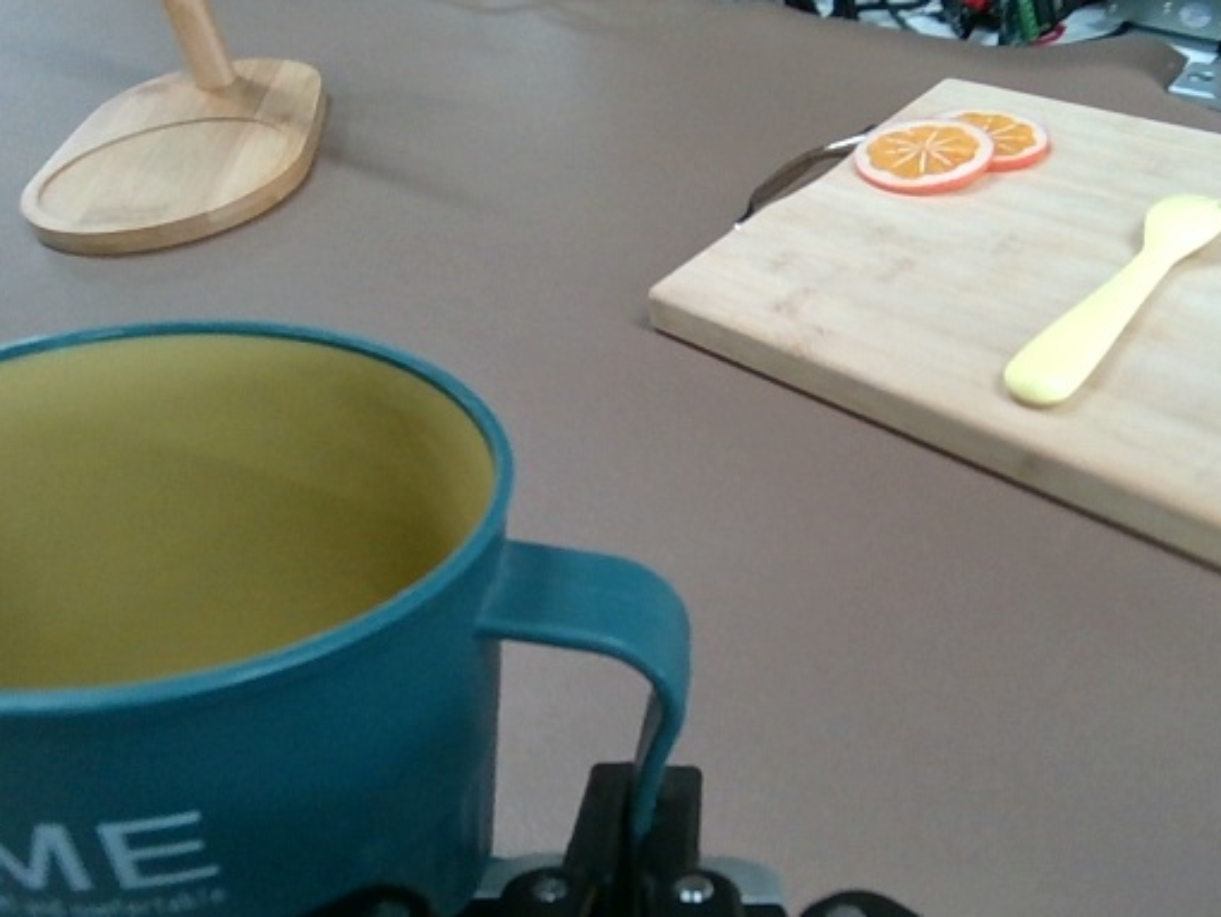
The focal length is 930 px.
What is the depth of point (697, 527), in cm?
28.4
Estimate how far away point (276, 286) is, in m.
0.40
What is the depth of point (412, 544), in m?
0.14
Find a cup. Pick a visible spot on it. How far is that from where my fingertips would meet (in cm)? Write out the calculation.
Where the fingertips would meet: pixel (643, 856), depth ≈ 16.4 cm
Cup: pixel (228, 580), depth ≈ 14.8 cm
Forward = object depth − fingertip depth = 14.8 − 16.4 = -1.6 cm
Right of the fingertips ≈ -6.5 cm
Down from the fingertips ≈ -5.0 cm
Distance = √(forward² + right² + down²) = √((-1.6)² + (-6.5)² + (-5.0)²) = 8.4 cm
